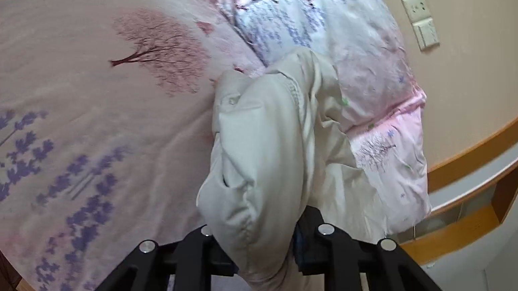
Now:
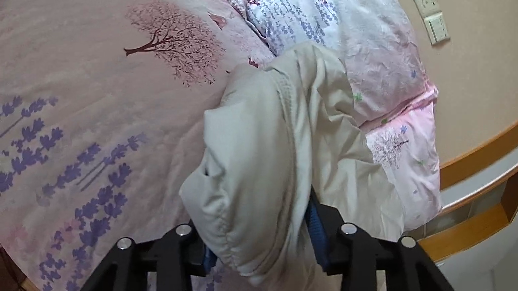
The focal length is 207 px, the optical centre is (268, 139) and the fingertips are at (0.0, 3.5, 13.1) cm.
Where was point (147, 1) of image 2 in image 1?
[134, 10]
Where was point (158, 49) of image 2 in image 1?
[143, 59]
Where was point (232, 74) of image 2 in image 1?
[220, 81]
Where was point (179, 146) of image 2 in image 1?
[163, 156]
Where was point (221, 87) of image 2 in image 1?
[206, 96]
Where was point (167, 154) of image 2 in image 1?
[150, 163]
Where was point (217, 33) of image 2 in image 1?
[202, 41]
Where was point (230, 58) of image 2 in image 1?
[215, 66]
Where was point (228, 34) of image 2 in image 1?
[214, 40]
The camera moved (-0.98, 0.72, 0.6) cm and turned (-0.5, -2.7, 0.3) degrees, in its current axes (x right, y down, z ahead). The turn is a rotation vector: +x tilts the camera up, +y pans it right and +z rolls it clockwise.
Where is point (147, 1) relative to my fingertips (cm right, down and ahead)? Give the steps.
Same point in image 1: (134, 10)
Lens distortion: too large to triangulate
Estimated depth: about 16.6 cm
Right of the camera: about -13.8 cm
Down from the camera: about -15.7 cm
From the fingertips = (right, down, depth) - fingertips = (-13.8, -15.7, 16.6) - (0.0, 3.5, 13.1) = (-13.8, -19.2, 3.5) cm
Is that point where the fingertips would close? no
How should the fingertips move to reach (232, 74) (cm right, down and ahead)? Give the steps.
Same point in image 1: (220, 81)
Lens distortion: small
With the camera's turn undone = (220, 81) rotated by (0.5, 2.7, -0.3) degrees = (230, 80)
Disparity in y = 80 - 74 = 6 px, too small to triangulate
Estimated depth: about 24.3 cm
Right of the camera: about -4.4 cm
Down from the camera: about -7.9 cm
From the fingertips = (right, down, depth) - fingertips = (-4.4, -7.9, 24.3) - (0.0, 3.5, 13.1) = (-4.4, -11.4, 11.2) cm
Is that point where the fingertips would close? no
